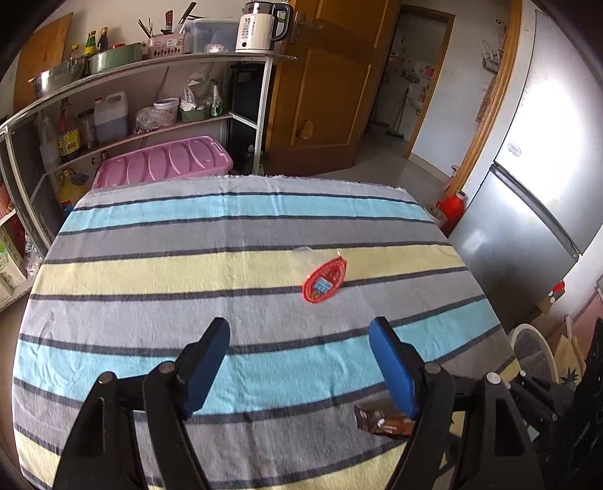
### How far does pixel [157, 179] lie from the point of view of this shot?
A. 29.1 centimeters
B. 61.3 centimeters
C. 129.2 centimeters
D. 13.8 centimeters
B

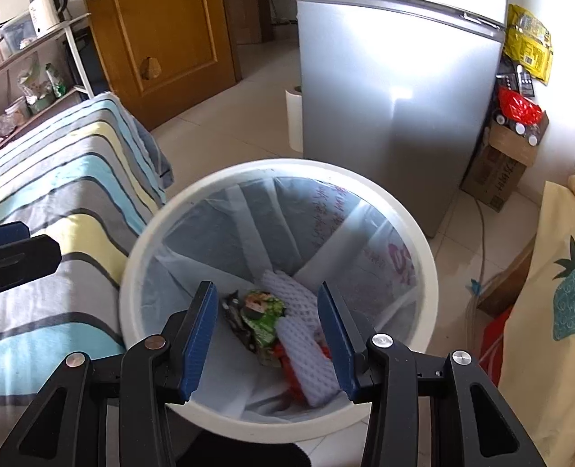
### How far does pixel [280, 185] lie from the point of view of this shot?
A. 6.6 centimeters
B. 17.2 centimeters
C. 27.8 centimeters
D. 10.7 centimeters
C

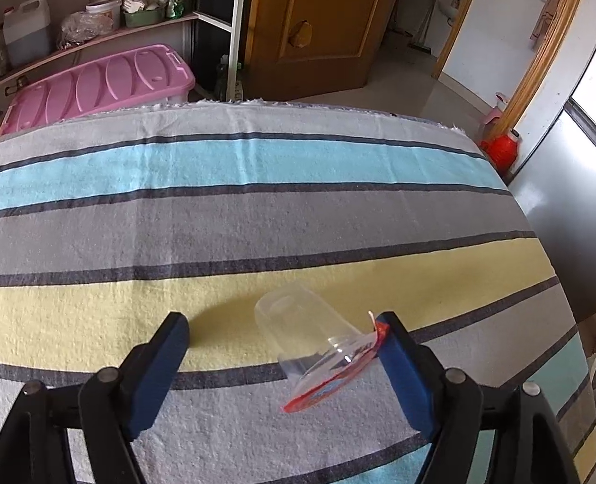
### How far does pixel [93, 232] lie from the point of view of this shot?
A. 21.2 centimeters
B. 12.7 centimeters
B

